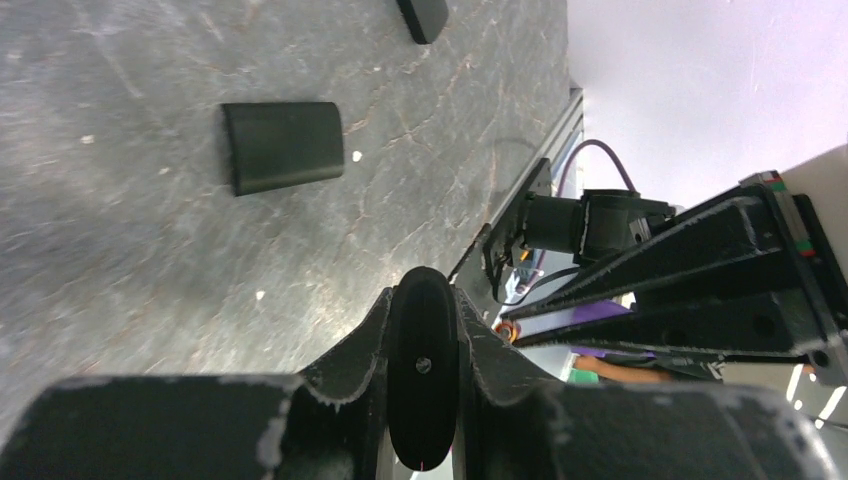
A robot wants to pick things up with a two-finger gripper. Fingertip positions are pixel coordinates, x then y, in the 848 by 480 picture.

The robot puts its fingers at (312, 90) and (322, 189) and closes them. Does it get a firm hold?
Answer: Yes

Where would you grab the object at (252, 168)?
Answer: [[296, 224], [300, 59]]

